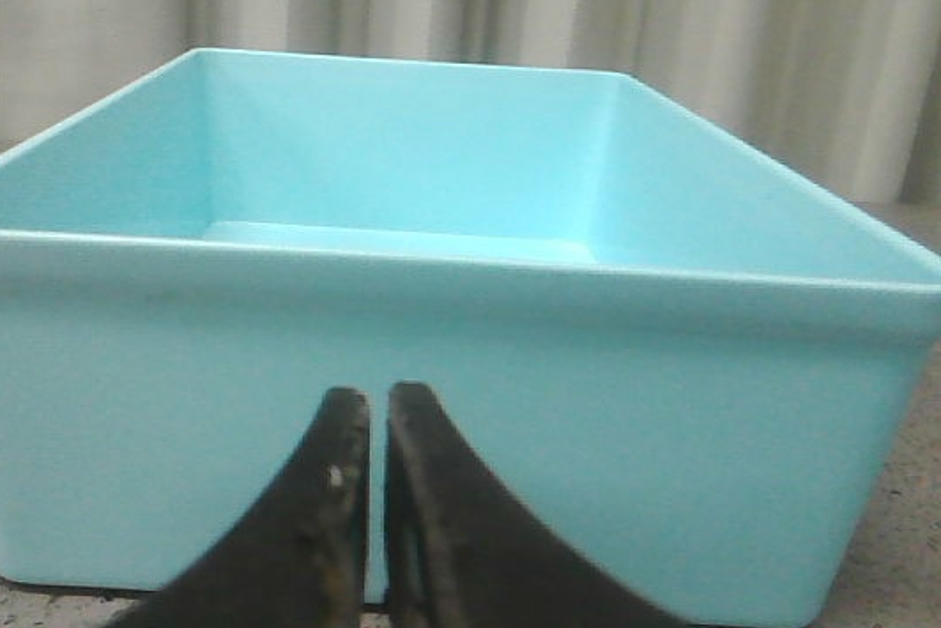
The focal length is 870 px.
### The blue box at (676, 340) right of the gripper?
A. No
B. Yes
B.

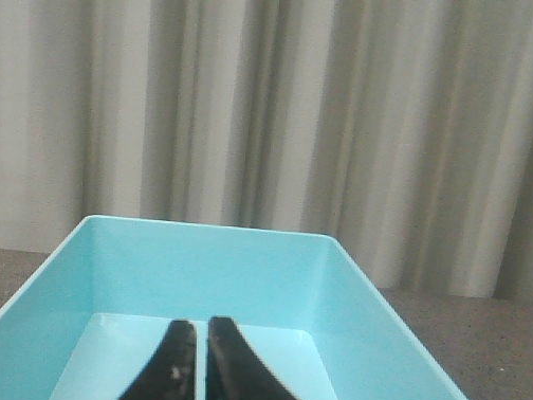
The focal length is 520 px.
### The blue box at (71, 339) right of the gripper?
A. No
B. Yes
A.

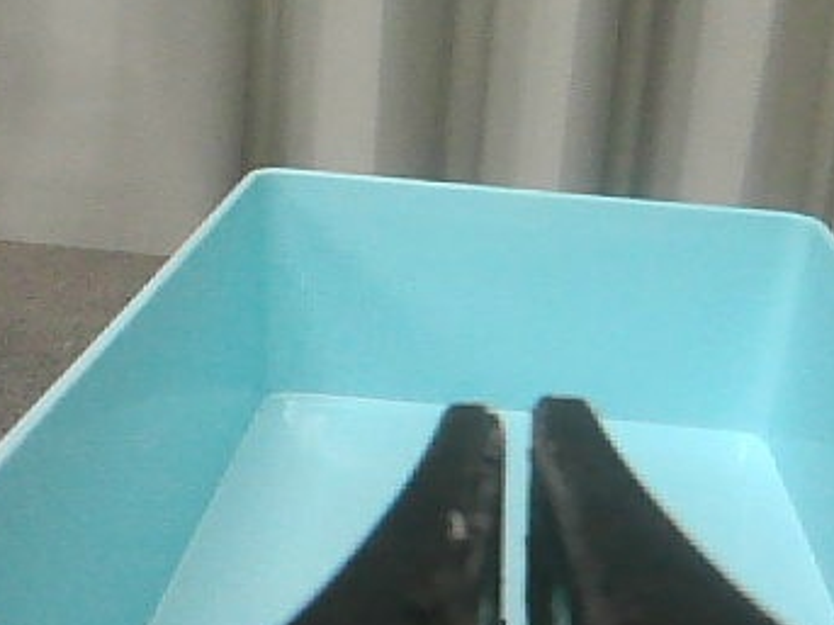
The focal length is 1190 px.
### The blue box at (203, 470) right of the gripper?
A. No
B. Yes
A.

